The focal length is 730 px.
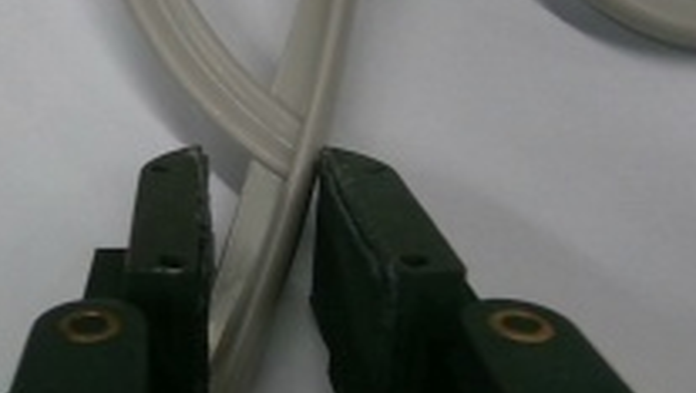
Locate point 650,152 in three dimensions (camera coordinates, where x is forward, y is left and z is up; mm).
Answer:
(123, -45, 7)

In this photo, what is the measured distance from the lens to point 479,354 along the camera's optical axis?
6.9cm

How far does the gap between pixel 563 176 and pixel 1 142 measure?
0.090m

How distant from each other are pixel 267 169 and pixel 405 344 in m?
0.032

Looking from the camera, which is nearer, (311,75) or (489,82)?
(311,75)

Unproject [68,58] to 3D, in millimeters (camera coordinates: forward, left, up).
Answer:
(120, 48, 24)

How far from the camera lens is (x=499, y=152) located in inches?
4.75

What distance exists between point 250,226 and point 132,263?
0.076ft

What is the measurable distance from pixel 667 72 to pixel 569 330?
69 mm

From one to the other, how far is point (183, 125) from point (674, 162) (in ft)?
0.249

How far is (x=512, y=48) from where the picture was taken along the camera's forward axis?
0.414 feet

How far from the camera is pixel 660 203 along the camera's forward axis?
120 mm

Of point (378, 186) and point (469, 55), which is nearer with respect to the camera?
point (378, 186)

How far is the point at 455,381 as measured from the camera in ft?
0.242

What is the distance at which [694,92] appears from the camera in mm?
126

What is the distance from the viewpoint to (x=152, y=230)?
7.8 cm

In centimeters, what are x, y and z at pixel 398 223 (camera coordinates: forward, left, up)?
(8.1, -0.5, -0.3)

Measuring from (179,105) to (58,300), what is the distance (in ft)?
0.122

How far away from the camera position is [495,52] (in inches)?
4.95

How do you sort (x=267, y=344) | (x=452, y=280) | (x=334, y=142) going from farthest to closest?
(x=334, y=142) > (x=267, y=344) > (x=452, y=280)

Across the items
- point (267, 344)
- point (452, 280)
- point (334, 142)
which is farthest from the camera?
point (334, 142)

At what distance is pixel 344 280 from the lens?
85 millimetres

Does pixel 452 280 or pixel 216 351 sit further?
pixel 216 351
